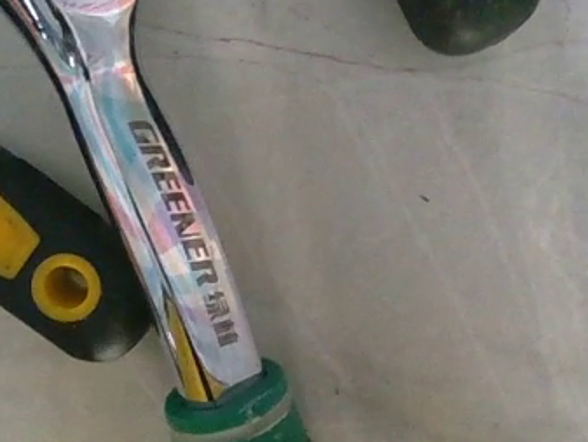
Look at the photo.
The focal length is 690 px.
The distance between the camera and pixel (346, 352) comes out to 10.0 cm.
The distance between the camera and pixel (215, 39) comes out to 9.3 cm.
The distance between the camera and pixel (515, 58) comes out to 9.8 cm.
The distance between the camera and pixel (217, 6) comes out to 9.3 cm.
The distance between the camera and pixel (337, 322) comes out to 10.0 cm.
The distance between the camera and pixel (466, 27) comes out to 8.2 cm.
The actual distance between pixel (337, 322) and pixel (217, 6) is close to 4.7 cm.
A straight line from pixel (346, 352) to pixel (314, 212) would be 2.1 cm long.
